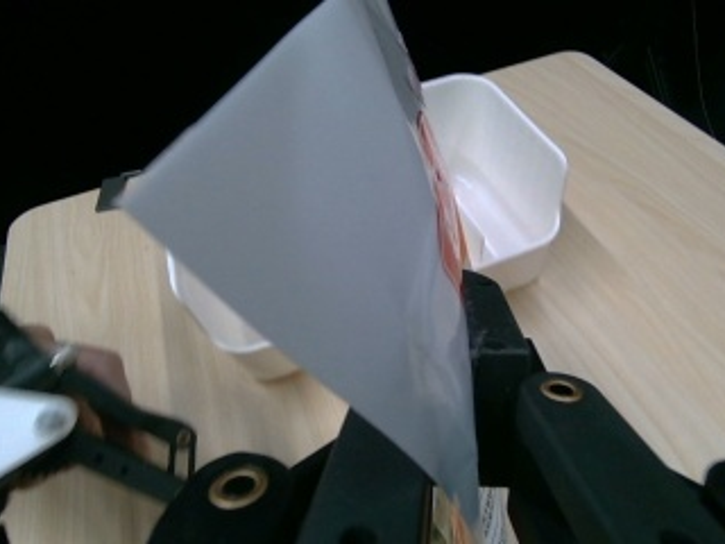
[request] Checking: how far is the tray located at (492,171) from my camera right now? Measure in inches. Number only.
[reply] 15
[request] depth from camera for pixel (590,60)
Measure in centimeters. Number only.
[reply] 53
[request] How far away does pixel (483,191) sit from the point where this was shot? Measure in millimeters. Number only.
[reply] 388
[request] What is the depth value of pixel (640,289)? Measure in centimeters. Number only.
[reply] 33
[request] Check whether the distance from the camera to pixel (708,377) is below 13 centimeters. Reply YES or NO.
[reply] NO
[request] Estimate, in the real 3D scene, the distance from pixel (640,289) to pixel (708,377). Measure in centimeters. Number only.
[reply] 7
